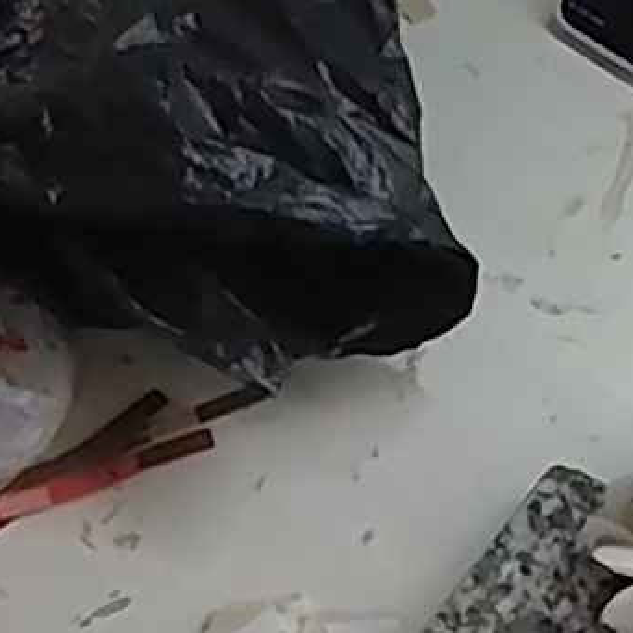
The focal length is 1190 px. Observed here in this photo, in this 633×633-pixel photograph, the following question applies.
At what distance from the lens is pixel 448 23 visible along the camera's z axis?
2.116ft

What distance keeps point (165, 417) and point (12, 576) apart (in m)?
0.086

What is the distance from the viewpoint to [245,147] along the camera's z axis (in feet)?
1.401

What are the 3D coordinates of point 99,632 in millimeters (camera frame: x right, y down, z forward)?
(-79, 116, 448)

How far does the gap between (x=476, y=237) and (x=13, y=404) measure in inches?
8.35

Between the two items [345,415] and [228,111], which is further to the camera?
[345,415]

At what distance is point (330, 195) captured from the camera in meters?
0.424

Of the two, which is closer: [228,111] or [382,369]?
[228,111]

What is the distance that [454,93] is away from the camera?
610 millimetres

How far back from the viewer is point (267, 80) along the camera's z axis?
0.437 m

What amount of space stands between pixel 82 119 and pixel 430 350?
0.175m

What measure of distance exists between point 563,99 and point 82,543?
0.316 meters

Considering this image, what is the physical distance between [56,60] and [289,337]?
131 millimetres

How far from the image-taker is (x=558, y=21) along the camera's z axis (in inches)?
24.70

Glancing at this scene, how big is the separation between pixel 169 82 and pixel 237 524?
169 mm

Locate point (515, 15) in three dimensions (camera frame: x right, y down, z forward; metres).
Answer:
(0.108, -0.163, 0.638)

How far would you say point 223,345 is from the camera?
1.503ft

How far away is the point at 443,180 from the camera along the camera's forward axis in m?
0.565

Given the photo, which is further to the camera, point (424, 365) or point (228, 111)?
point (424, 365)

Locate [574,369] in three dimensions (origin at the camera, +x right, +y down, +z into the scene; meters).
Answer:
(0.110, 0.022, 0.496)

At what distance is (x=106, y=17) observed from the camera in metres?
0.444
